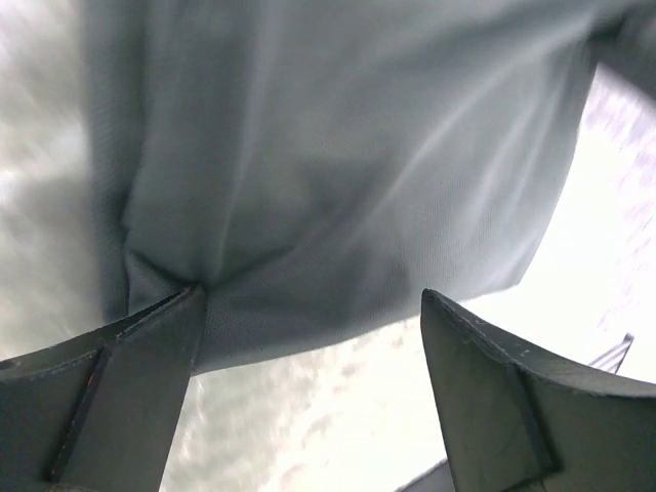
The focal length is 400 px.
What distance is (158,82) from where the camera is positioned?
0.387 ft

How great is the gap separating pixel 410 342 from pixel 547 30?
18.6 cm

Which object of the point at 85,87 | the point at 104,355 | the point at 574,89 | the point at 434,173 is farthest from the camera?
the point at 574,89

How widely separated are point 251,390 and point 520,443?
0.145 metres

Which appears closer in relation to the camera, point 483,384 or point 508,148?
point 483,384

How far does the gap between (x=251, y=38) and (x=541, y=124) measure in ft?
0.592

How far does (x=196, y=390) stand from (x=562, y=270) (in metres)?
0.321

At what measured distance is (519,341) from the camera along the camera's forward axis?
0.311ft

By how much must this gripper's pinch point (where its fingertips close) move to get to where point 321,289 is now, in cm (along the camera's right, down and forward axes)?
(0.3, 0.2, 3.9)

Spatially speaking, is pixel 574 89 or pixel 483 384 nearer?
pixel 483 384

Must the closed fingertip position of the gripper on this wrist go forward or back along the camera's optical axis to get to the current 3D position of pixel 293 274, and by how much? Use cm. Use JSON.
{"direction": "forward", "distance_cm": 2.8}

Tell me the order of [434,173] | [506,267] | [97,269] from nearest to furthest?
[97,269]
[434,173]
[506,267]

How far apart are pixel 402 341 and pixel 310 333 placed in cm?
8.3

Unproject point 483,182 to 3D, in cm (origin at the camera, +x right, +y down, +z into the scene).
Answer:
(8.6, -3.6, 22.0)

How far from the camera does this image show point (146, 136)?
0.122 m

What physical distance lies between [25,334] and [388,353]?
0.608 ft

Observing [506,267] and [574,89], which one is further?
[506,267]

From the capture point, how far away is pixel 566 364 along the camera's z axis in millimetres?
80

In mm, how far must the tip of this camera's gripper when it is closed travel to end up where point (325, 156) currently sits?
57

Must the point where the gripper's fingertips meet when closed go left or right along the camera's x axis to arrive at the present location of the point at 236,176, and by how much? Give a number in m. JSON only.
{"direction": "left", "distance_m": 0.027}

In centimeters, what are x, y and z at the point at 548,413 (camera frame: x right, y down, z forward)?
(3.5, 2.6, 6.2)

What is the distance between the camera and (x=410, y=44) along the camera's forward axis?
0.530 ft

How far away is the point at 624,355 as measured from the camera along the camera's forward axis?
0.632 m

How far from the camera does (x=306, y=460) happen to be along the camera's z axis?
0.811 ft

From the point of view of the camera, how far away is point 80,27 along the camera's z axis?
0.103 m

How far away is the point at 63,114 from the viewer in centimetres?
10.8

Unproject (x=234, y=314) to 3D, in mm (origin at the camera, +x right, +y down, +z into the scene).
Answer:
(-38, 27, 167)
